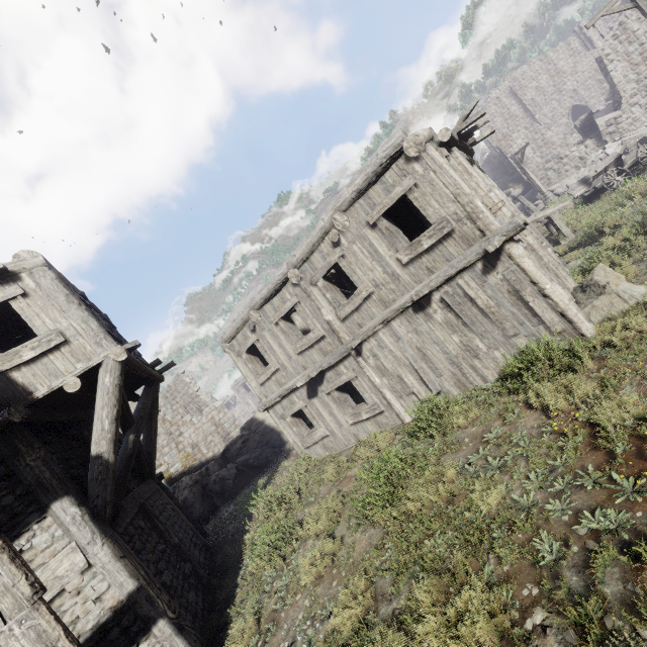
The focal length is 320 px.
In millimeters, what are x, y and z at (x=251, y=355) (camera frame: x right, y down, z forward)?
(-2603, 1147, 11648)

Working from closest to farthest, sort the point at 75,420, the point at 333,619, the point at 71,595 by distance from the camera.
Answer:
1. the point at 333,619
2. the point at 71,595
3. the point at 75,420

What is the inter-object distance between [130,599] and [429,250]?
889cm

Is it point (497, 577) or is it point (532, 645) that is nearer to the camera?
point (532, 645)

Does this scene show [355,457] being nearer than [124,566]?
No

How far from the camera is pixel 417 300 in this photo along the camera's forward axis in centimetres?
766

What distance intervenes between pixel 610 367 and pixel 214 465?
17740mm

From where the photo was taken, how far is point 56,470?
6.09 m

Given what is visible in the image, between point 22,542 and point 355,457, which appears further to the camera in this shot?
point 355,457

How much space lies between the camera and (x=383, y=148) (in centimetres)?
698

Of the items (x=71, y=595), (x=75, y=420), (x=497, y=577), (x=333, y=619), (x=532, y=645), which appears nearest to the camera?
(x=532, y=645)

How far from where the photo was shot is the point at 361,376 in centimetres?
930

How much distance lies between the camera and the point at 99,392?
6.69 m

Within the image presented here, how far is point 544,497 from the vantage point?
13.5 ft

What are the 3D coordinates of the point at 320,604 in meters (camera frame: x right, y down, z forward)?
(-0.04, 4.54, 5.23)

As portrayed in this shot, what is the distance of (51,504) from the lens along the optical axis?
19.1ft

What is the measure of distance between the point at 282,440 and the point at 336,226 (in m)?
13.3

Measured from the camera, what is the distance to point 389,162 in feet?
22.9

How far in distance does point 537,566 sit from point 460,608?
0.96 m

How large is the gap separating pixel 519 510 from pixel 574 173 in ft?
101

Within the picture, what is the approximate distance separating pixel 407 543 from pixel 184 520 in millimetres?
8625

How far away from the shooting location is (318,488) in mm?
9062

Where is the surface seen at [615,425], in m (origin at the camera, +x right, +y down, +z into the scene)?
(3.82, 1.33, 4.24)
